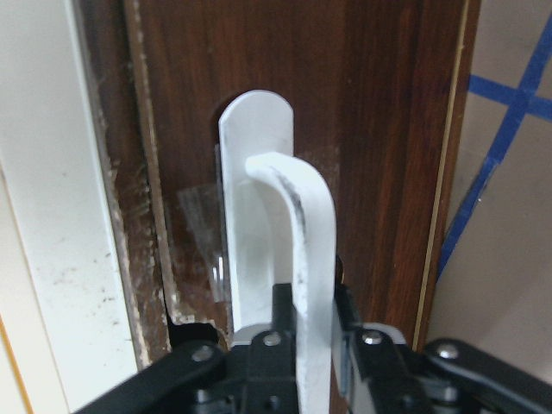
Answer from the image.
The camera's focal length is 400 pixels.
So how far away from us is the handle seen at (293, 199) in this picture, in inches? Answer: Around 5.0in
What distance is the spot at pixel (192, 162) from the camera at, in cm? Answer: Around 14.2cm
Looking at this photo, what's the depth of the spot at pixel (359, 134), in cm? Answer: Around 19.8cm
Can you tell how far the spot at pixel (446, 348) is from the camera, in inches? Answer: Around 4.1in
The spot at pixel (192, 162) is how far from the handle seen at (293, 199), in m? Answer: Around 0.041m
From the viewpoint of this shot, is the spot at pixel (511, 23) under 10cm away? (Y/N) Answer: N
